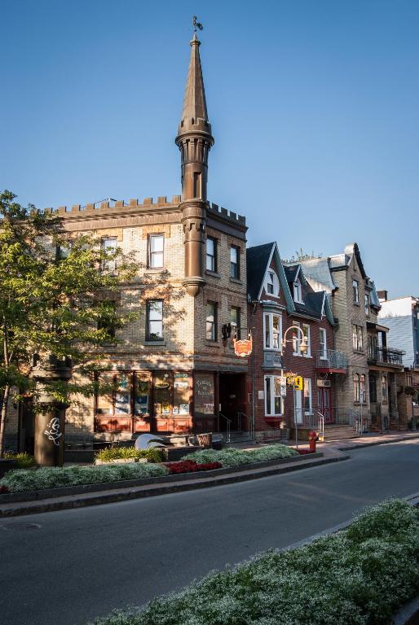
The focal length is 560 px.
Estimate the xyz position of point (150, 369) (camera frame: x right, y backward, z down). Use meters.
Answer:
(-2.71, -25.84, 2.60)

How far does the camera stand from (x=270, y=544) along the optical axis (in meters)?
8.73

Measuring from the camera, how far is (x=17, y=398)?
17062 mm

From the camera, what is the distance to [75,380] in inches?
1045

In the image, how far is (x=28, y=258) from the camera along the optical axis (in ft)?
60.8

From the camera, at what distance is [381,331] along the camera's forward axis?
47438 millimetres

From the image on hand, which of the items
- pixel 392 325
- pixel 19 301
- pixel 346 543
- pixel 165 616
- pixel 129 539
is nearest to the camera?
pixel 165 616

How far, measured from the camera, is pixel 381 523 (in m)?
7.91

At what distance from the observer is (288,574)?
5738 millimetres

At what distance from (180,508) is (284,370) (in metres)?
19.8

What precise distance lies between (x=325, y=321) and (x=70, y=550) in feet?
103

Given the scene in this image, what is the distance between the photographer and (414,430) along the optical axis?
149ft

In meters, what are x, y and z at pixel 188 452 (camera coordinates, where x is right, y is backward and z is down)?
(-0.75, -20.47, 5.07)

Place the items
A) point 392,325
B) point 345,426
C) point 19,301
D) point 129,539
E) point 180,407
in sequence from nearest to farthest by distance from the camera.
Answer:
point 129,539
point 19,301
point 180,407
point 345,426
point 392,325

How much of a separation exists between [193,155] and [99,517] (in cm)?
1912

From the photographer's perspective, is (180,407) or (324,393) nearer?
(180,407)

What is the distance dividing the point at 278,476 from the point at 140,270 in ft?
42.1

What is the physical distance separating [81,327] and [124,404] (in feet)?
13.4

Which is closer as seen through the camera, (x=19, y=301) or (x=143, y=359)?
(x=19, y=301)

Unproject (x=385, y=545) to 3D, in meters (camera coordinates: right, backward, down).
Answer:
(2.00, -6.39, 2.65)

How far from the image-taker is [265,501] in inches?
501

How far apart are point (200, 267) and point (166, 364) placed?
15.5 feet

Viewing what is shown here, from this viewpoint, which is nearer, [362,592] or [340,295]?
[362,592]
